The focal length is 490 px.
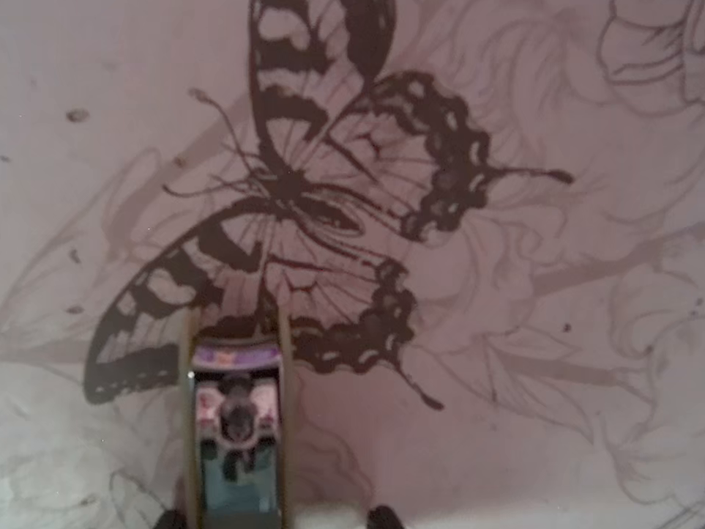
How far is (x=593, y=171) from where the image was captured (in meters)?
0.097

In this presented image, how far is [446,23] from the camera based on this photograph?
0.084 meters

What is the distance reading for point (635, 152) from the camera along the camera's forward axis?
9.8 centimetres

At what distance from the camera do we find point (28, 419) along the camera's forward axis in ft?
0.272

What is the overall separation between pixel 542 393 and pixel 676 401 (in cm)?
2.9

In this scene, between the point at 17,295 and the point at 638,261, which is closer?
the point at 17,295

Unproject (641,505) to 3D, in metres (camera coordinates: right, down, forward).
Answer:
(0.061, 0.048, 0.118)

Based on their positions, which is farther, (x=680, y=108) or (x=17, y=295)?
(x=680, y=108)

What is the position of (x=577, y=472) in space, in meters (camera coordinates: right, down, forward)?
(0.046, 0.041, 0.112)

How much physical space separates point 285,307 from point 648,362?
2.92 inches

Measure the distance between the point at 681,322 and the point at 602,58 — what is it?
0.051 metres

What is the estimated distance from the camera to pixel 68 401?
0.084 metres

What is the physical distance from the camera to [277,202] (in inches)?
3.33

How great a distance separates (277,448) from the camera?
8.1 cm

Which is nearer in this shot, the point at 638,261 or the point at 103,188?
the point at 103,188

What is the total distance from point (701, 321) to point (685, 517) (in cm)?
4.3

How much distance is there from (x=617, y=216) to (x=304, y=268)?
5.9cm

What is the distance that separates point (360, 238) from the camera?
0.089 metres

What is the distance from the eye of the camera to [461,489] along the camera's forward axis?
107 millimetres

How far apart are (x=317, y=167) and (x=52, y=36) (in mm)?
46

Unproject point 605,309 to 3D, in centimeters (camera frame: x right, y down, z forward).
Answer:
(4.7, 0.8, 10.4)
